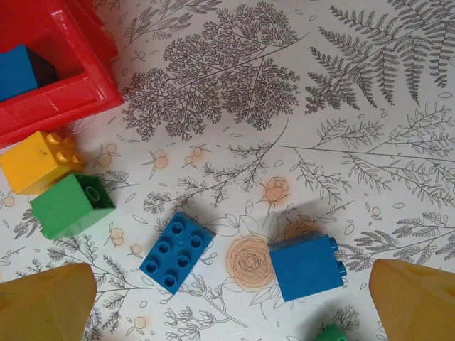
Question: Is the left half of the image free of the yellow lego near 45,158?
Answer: No

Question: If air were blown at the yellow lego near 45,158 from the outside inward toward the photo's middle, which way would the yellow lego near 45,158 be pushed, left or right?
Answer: Right

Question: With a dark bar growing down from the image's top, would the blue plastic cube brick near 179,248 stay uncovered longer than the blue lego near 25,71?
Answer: Yes

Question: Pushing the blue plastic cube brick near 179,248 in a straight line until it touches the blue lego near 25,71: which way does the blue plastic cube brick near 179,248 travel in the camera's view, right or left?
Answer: Left

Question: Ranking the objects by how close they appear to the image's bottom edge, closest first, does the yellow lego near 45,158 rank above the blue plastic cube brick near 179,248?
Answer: No

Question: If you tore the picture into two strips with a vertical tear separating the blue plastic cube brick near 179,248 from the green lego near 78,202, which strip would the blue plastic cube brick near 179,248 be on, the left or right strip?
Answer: Right

